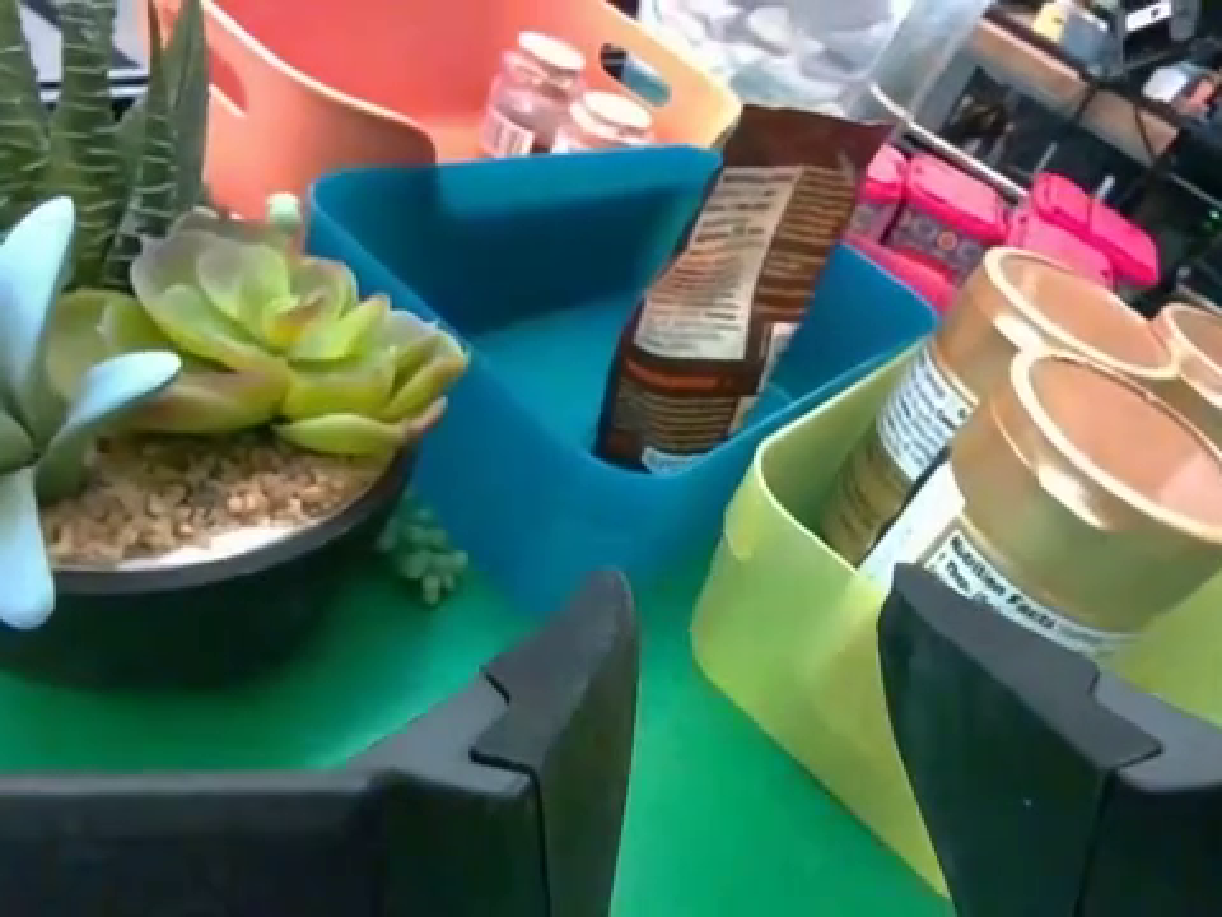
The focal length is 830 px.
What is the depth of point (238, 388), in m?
0.142
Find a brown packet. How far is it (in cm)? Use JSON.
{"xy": [719, 314], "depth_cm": 22.6}
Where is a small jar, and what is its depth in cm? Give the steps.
Pixel: (538, 77)
Edge pixels: (492, 85), (566, 112)
Apparent span = sqrt((566 - 492)**2 + (112 - 85)**2) = 79 px
Actual span ~ 3.5 cm
Distance = focal length * actual span / apparent span = 830 * 3.5 / 79 = 36.8 cm
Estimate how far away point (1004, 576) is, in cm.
17.3
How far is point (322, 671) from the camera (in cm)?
20.2
